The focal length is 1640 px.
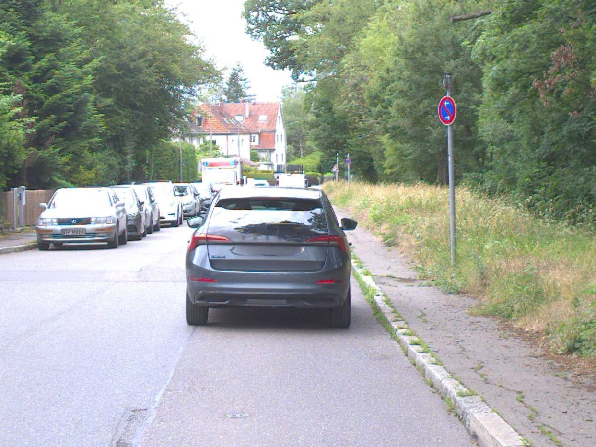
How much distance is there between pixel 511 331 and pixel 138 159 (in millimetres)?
54246

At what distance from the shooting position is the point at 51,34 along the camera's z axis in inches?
2039

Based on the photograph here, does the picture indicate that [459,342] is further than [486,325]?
No

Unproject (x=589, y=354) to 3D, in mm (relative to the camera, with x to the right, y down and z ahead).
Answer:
(2420, 1079, 13722)

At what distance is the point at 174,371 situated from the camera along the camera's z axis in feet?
43.4

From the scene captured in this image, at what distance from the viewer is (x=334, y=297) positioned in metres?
16.0

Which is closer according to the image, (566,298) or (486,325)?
(566,298)

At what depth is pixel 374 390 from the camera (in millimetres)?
12357

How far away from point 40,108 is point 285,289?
35.8 meters

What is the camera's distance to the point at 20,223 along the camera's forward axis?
4271 cm

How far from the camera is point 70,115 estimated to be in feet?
169

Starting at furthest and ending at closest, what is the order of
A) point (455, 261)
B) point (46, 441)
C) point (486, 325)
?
1. point (455, 261)
2. point (486, 325)
3. point (46, 441)

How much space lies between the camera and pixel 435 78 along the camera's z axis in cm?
6249

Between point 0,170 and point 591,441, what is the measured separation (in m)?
33.5

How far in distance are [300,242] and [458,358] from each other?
8.93ft

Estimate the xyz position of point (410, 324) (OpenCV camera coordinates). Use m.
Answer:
(1.16, 1.03, 16.96)

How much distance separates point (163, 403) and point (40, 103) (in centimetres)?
3941

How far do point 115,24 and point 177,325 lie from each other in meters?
47.9

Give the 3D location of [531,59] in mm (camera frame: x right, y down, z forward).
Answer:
(6243, -4371, 44152)

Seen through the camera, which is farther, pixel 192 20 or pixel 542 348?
pixel 192 20

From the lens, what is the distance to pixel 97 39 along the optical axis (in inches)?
2512

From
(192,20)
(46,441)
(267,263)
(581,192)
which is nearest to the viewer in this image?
(46,441)

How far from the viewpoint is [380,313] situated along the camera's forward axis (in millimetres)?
19516
